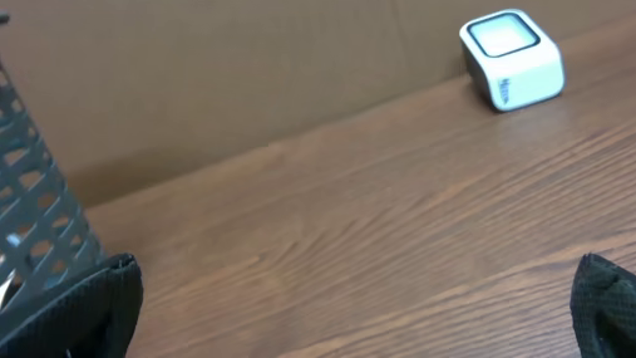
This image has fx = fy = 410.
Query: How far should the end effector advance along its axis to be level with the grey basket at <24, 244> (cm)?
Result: About 15.0 cm along the axis.
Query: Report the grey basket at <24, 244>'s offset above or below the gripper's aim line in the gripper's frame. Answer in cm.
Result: It's 12.4 cm down.
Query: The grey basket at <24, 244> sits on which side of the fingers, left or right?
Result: Pretty sure it's left.
